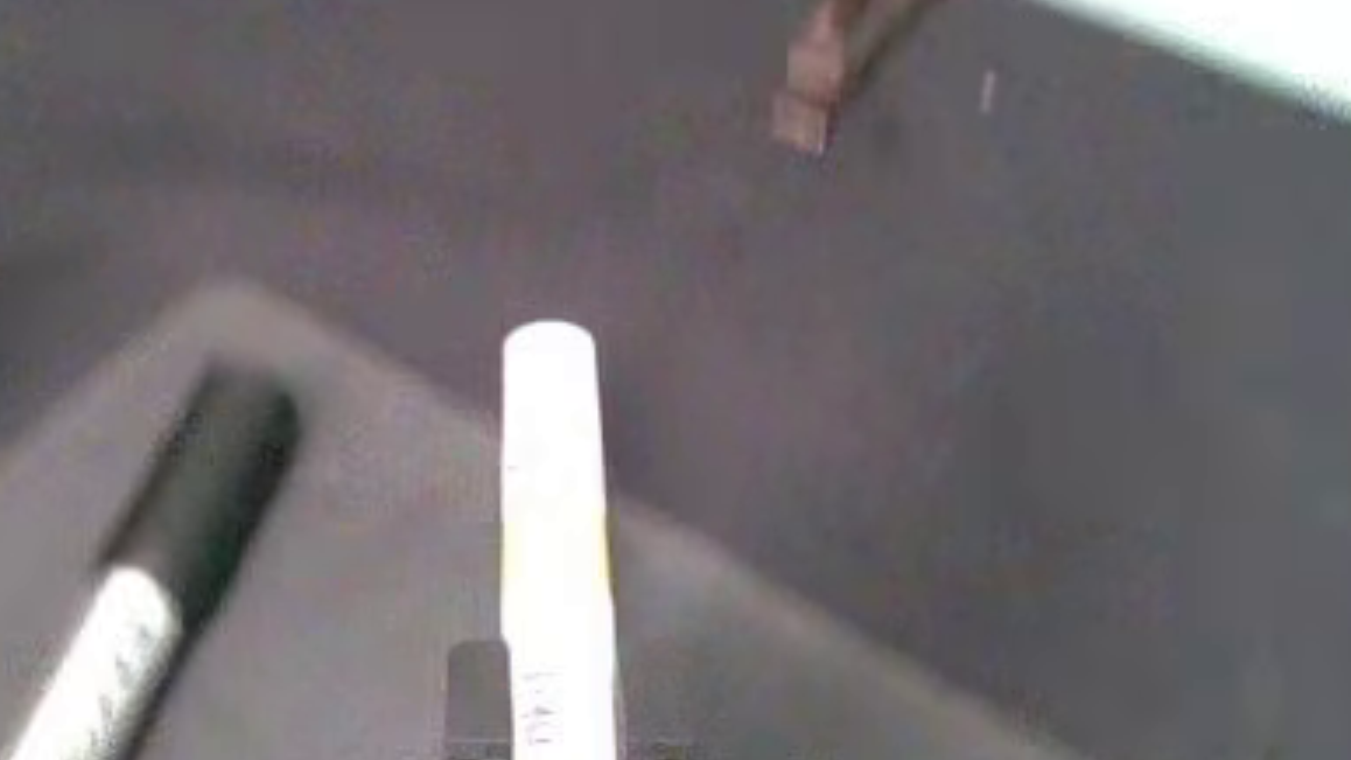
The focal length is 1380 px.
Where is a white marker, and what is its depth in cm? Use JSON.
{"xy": [558, 607], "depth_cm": 16.1}
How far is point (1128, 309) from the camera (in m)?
0.287
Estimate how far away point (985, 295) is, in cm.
28.8
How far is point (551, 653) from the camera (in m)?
0.157
